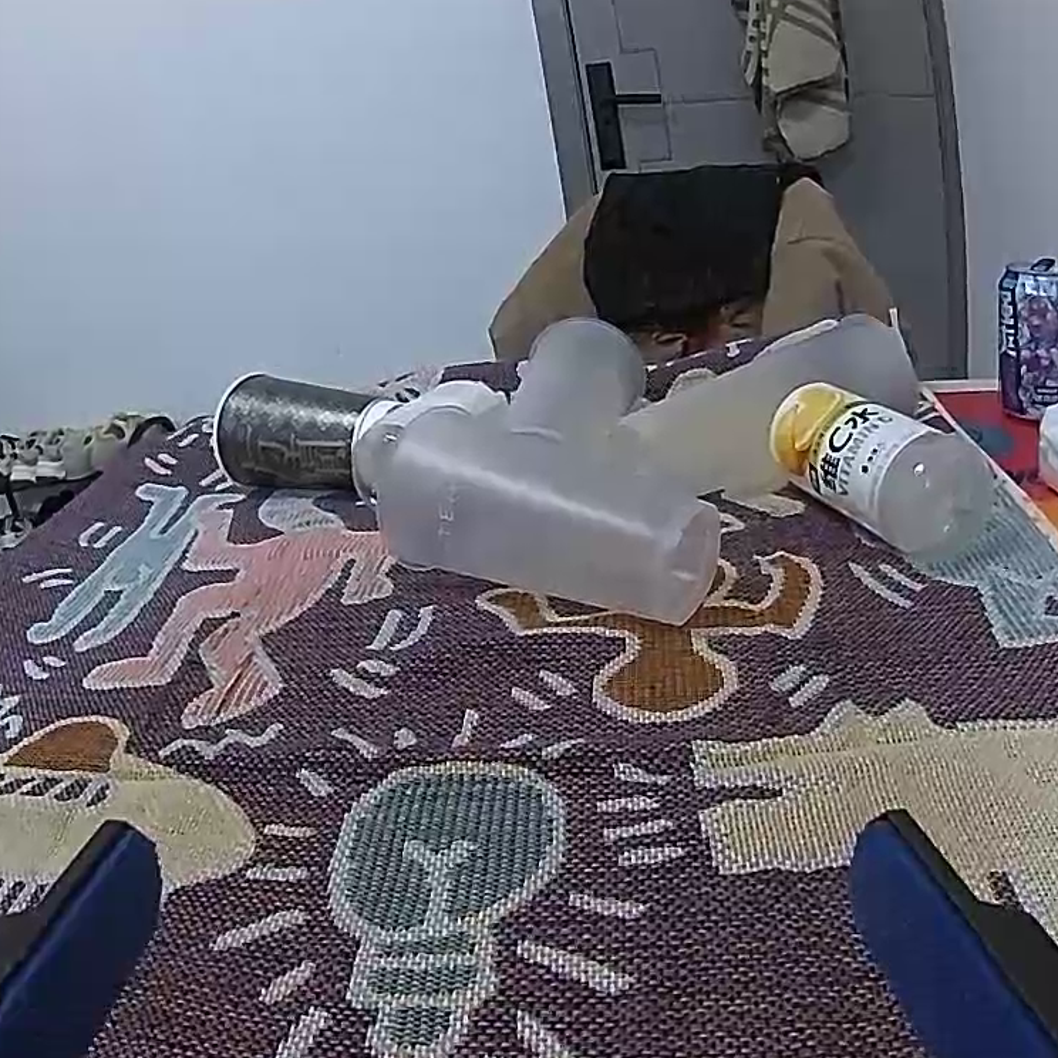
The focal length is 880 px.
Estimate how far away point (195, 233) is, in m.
1.875
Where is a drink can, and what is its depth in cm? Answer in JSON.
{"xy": [1040, 336], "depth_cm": 52.0}
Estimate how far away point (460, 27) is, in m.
1.614
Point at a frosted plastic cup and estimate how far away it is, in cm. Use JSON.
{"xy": [553, 521], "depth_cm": 39.8}
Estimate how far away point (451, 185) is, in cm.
178.4
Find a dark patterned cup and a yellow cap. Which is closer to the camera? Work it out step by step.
Dark patterned cup: at (297, 431), depth ≈ 58.7 cm
Yellow cap: at (804, 427), depth ≈ 45.2 cm
Depths: 45.2 < 58.7
Closer: yellow cap
